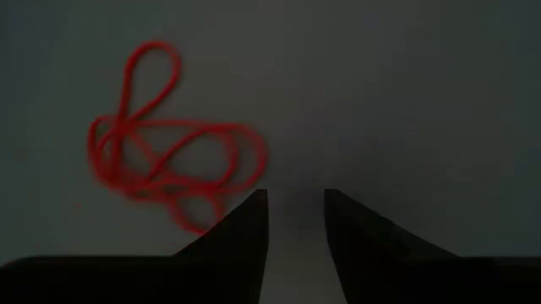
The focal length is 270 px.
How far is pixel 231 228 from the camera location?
71 millimetres

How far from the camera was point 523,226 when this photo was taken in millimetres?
94

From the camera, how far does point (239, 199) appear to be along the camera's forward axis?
0.120 metres

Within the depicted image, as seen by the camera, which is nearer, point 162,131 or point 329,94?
point 329,94

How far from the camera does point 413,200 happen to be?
4.02 inches

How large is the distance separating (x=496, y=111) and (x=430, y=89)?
22 millimetres

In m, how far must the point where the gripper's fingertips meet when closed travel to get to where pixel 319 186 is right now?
0.010

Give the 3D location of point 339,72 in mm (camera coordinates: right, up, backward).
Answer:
(26, 31, -106)

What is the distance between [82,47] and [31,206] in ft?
0.307

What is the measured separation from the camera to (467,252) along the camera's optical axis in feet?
0.325

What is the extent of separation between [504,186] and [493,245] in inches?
0.84

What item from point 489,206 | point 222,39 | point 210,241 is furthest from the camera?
point 222,39

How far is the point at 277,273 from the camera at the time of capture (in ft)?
0.386

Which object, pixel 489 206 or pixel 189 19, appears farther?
pixel 189 19

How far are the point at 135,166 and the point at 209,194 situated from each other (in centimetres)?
4.1

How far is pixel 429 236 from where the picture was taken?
0.102m

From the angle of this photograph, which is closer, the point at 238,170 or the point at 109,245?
the point at 238,170

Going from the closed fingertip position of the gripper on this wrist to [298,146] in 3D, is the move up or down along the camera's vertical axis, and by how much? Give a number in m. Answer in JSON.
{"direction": "up", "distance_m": 0.021}

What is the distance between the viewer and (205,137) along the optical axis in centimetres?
12.2

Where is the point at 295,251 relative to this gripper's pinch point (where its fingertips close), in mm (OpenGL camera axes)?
(-1, -22, -6)

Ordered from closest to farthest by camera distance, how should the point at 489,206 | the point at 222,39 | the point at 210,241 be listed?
the point at 210,241
the point at 489,206
the point at 222,39

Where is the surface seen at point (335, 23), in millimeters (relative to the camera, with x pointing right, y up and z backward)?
(24, 50, -105)

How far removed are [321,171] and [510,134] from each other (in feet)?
0.213

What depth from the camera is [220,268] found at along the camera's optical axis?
0.137ft

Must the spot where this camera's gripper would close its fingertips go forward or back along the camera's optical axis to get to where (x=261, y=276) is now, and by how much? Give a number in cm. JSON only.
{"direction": "back", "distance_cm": 1.8}

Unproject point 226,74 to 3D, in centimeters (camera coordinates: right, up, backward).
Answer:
(-2.0, 3.4, -11.8)

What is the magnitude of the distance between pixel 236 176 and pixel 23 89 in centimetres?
13.3
